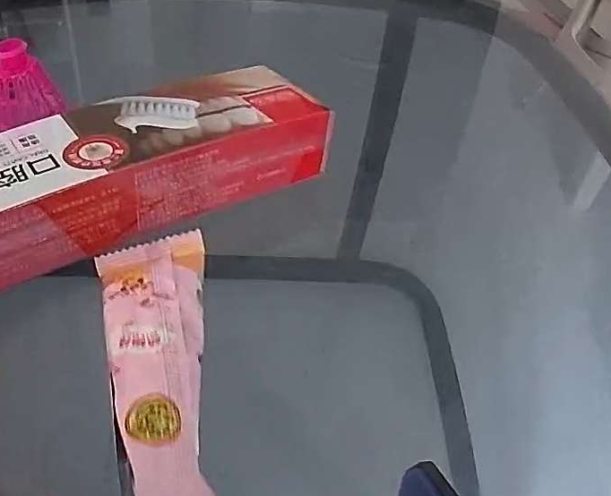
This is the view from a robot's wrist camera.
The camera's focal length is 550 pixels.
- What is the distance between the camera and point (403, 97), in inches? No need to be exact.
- The depth is 14in.
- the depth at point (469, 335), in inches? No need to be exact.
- 9in.
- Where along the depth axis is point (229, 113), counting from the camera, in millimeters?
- Depth: 223mm.
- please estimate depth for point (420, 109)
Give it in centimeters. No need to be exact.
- The depth is 35cm.
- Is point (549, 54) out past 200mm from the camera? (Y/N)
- Y
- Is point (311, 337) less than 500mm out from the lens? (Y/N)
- Y
